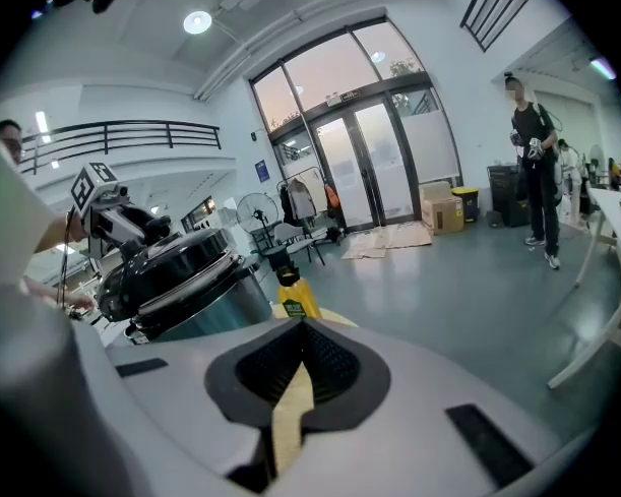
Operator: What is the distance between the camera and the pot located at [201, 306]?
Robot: It's about 0.5 ft away.
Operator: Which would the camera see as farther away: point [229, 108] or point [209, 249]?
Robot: Point [229, 108] is further away.
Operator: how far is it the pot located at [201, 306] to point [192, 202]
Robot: I get 19.5 ft.
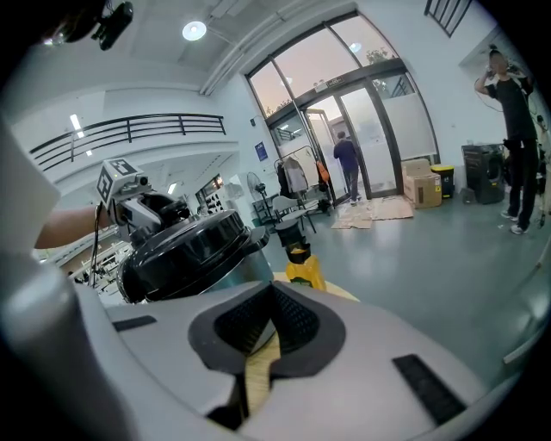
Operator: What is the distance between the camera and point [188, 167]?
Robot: It's about 11.7 ft away.
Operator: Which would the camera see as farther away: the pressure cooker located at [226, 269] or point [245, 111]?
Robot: Point [245, 111] is further away.
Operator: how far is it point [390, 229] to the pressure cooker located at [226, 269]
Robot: I get 6.5 ft.
